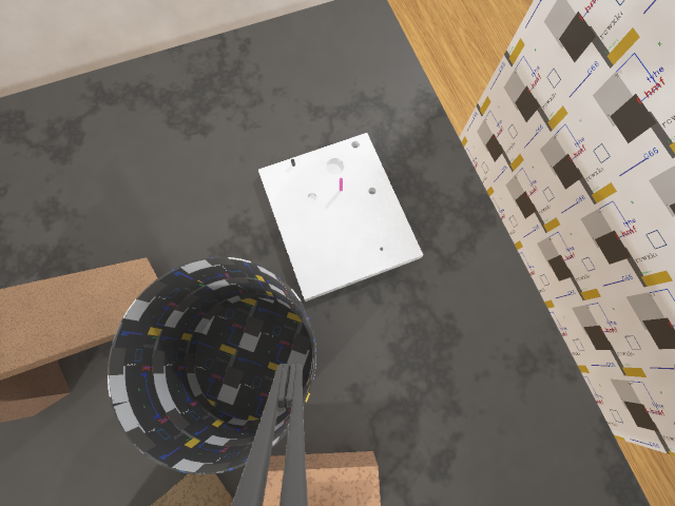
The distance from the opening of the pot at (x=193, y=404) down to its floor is 130 millimeters.
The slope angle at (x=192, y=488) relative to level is 60°.
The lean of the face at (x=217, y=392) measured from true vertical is 90°.
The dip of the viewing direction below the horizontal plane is 74°.
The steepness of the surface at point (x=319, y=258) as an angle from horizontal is 0°.
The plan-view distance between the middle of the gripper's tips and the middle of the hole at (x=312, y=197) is 184 millimeters.
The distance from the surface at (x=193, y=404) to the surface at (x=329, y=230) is 226 millimeters.
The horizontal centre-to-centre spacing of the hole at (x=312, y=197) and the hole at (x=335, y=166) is 48 millimeters.
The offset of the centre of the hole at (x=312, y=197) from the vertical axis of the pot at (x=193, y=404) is 190 millimeters.
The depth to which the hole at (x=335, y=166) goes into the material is 6 millimeters.
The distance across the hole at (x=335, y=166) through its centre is 22 millimeters.
